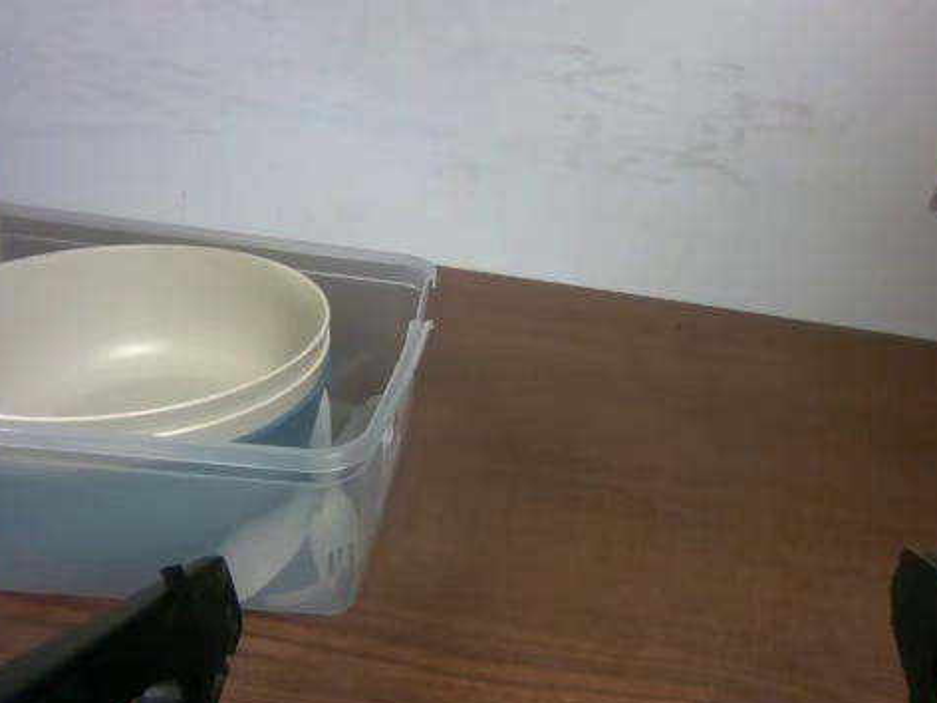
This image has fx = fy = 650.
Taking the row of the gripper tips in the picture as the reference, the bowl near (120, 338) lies above it.
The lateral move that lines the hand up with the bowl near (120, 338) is 23.6 centimeters left.
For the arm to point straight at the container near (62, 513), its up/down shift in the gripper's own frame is 7.7 centimeters down.
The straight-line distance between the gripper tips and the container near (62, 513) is 22.4 centimeters.
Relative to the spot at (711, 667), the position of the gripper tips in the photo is higher.
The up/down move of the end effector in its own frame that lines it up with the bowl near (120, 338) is 6.6 centimeters down.
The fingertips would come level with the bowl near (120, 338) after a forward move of 24.8 centimeters.
